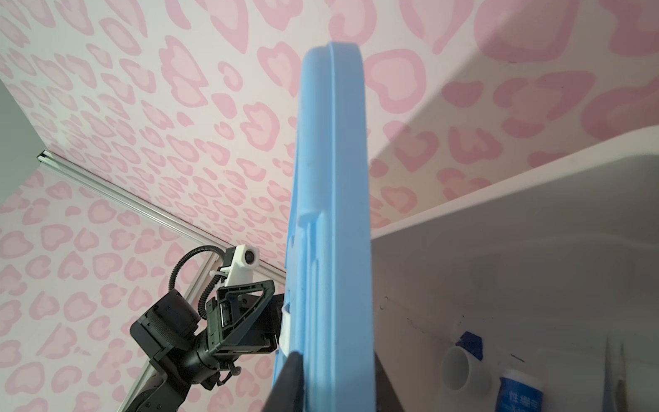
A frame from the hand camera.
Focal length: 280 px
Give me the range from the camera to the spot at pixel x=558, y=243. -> ~0.189 meters
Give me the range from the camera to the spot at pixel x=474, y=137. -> ~0.321 meters
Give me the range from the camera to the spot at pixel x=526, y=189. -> ~0.165 meters
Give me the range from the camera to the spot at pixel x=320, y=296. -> ~0.076 meters
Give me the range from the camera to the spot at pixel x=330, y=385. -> ~0.066 meters
